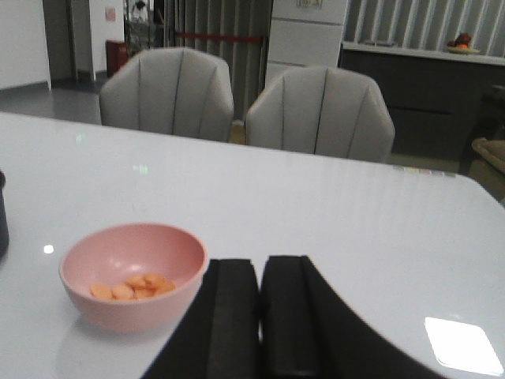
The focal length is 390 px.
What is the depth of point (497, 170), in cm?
141.2
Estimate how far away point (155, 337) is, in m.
0.359
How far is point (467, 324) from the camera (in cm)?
41.3
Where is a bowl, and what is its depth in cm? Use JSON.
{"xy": [116, 253], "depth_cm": 42.4}
